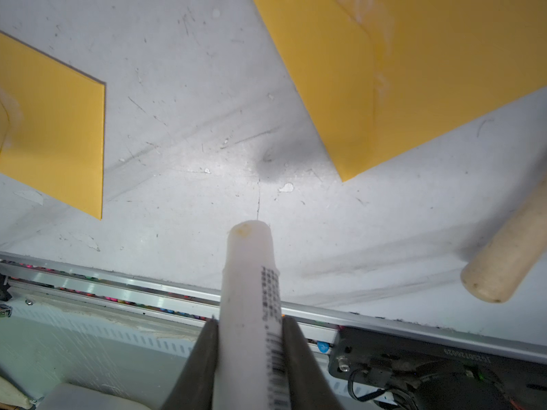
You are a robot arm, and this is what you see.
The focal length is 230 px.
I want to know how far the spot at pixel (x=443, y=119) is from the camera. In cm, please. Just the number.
12.4
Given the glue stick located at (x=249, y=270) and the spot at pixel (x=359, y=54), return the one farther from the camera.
spot at pixel (x=359, y=54)
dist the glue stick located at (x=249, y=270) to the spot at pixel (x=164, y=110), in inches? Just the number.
4.2
